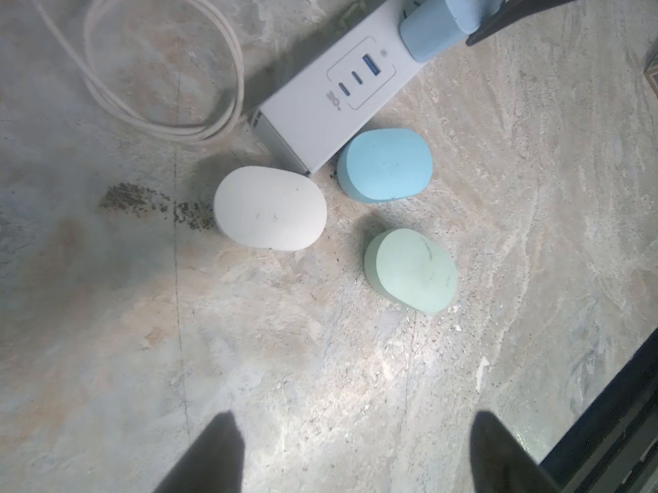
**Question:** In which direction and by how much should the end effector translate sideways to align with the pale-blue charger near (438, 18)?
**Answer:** Measured left/right from the fingertips, the pale-blue charger near (438, 18) sits 4.5 centimeters right.

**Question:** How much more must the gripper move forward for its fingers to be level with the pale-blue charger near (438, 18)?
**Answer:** The axial distance from the jaws to the pale-blue charger near (438, 18) is 15.8 centimeters.

